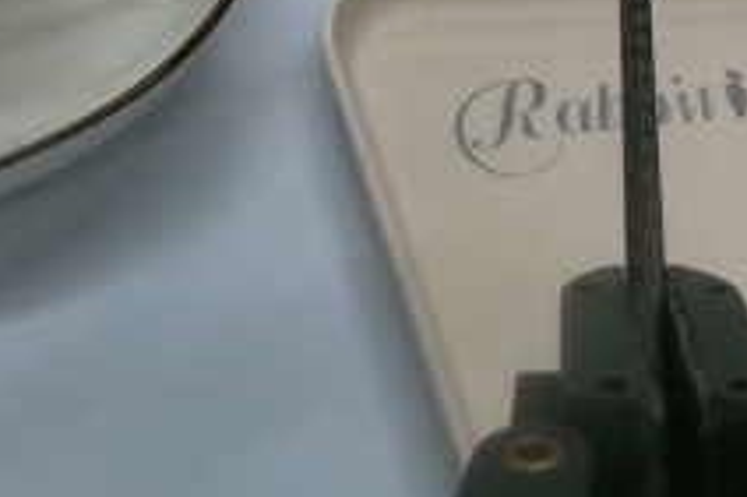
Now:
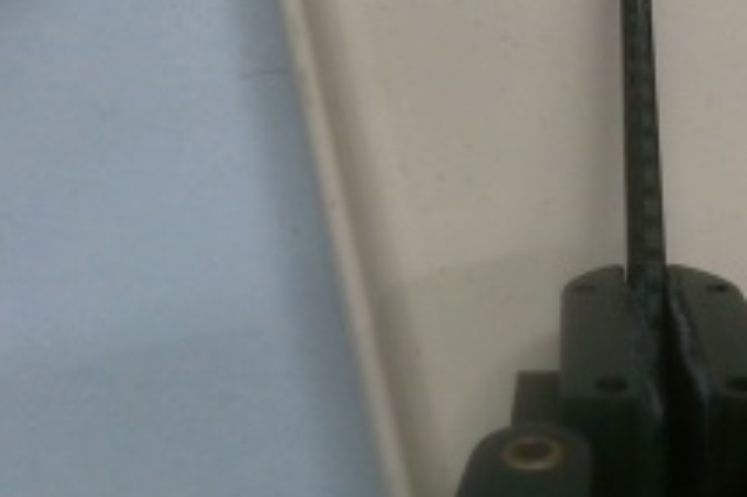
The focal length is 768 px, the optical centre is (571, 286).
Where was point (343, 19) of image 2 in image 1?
[408, 228]
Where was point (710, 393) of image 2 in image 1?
on the gripper
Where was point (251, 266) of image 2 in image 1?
[364, 404]
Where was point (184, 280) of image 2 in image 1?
[321, 416]
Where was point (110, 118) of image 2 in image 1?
[259, 306]
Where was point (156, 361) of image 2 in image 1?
[309, 474]
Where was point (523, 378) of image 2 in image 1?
on the gripper
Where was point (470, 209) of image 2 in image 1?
[506, 355]
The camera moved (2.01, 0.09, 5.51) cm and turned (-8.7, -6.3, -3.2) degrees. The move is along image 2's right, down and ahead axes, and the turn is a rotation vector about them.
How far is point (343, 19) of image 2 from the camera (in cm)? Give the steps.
Same point in image 1: (408, 228)
Lens distortion: small
Without the rotation = (408, 228) rotated by (8.7, 6.3, 3.2) degrees = (499, 104)
Disparity in x = 499 - 343 = 156 px
Pixels from centre = 499 - 571 = -72 px
Depth = (focal length * move right - pixels from centre * move ahead) / disparity = (768 * 2.01 - (-72) * 5.51) / 156 = (1543.68 - (-396.72)) / 156 = 1940.4 / 156 = 12.4 cm
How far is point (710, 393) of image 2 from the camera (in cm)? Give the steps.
Same point in image 1: it moves with the camera, so can't triangulate
Estimated depth: about 7.5 cm
